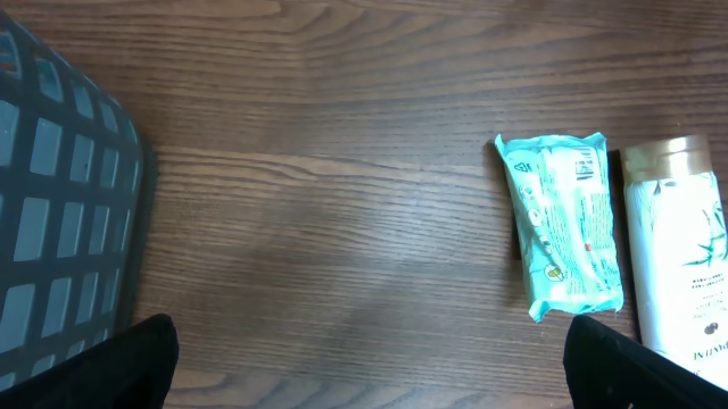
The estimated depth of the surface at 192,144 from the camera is 27.8 cm.
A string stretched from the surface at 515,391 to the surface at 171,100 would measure 33.5 cm.
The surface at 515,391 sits 26.4 cm from the camera.
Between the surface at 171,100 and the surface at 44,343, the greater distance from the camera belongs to the surface at 171,100.
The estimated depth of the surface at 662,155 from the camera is 24.0 cm.
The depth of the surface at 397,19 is 28.9 cm.
